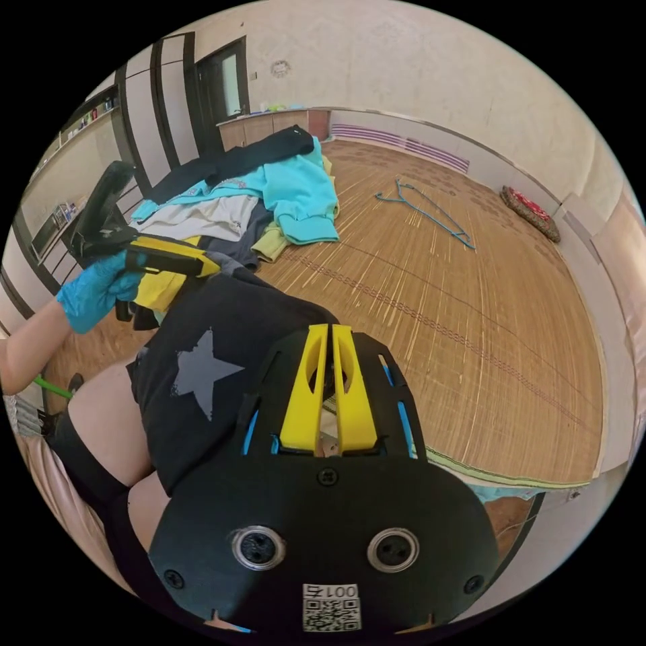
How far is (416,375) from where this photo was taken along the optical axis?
9.13 inches

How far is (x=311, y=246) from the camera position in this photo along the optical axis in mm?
342

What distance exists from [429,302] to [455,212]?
21.51 inches

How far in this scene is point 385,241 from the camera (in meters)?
0.374

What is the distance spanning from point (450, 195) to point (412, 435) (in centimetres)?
103.8

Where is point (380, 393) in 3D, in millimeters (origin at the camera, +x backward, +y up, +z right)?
(-74, -28, 23)

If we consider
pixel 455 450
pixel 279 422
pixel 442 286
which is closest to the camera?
pixel 279 422

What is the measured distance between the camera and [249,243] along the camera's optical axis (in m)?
0.322

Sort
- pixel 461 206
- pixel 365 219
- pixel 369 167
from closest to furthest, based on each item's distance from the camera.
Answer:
pixel 365 219, pixel 461 206, pixel 369 167

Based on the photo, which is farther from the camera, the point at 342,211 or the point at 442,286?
the point at 342,211

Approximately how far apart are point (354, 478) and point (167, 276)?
0.410m

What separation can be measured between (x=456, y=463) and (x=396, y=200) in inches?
26.49

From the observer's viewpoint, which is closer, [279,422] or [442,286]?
[279,422]

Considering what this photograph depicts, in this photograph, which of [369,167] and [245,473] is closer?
[245,473]

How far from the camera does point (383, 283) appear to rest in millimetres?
308

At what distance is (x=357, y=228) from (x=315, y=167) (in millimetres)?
207

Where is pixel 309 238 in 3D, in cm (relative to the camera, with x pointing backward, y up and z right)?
(-33.4, 16.8, -2.9)

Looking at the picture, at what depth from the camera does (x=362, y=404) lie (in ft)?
0.231

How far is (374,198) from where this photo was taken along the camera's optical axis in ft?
1.612

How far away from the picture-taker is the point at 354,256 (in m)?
0.338

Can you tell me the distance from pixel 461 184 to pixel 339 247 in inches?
52.44

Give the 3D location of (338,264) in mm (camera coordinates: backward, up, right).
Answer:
(-323, 110, 25)

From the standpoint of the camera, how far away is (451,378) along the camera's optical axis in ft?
0.758
